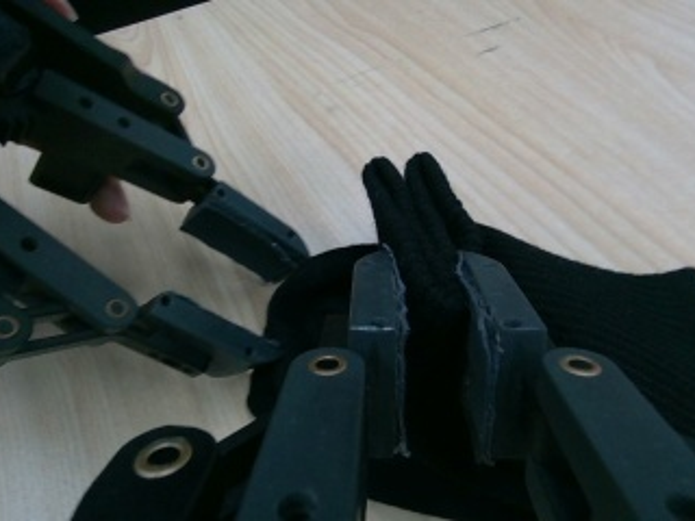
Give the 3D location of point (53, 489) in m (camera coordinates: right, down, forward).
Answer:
(-0.086, 0.067, 0.145)

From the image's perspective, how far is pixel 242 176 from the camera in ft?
0.73

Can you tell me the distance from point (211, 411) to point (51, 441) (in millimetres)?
50

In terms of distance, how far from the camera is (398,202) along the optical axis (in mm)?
124

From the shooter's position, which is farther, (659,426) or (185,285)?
(185,285)

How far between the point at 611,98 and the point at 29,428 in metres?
0.28

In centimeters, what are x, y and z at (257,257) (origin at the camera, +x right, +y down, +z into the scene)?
(-3.1, -0.1, 16.9)

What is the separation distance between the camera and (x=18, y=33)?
0.13 m

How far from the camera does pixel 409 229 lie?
114 mm

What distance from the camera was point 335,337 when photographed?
83mm

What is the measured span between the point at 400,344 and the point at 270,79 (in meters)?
0.23

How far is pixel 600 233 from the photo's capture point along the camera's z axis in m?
0.18

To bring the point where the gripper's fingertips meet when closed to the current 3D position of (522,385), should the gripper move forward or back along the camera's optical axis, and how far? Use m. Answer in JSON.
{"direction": "back", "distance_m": 0.038}

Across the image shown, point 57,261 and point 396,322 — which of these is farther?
point 57,261

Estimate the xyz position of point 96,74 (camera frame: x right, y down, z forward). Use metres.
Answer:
(-0.073, -0.055, 0.144)

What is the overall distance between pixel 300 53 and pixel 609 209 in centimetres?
19.6

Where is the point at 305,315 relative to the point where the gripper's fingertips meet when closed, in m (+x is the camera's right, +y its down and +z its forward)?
(-0.030, 0.011, 0.038)

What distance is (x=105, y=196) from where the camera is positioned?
16.3 cm

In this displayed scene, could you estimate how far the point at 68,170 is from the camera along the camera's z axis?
0.502 ft

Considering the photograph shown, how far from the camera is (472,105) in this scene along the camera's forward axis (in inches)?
9.27

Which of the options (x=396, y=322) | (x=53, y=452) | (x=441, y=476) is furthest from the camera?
(x=53, y=452)

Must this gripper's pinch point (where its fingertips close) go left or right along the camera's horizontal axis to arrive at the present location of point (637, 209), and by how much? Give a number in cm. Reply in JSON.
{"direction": "right", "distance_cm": 10.0}

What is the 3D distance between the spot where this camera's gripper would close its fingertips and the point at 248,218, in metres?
0.07

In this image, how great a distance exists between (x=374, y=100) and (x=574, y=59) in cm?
11.4

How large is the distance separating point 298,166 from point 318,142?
19 mm

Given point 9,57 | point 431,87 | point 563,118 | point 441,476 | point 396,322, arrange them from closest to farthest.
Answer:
point 396,322
point 441,476
point 9,57
point 563,118
point 431,87
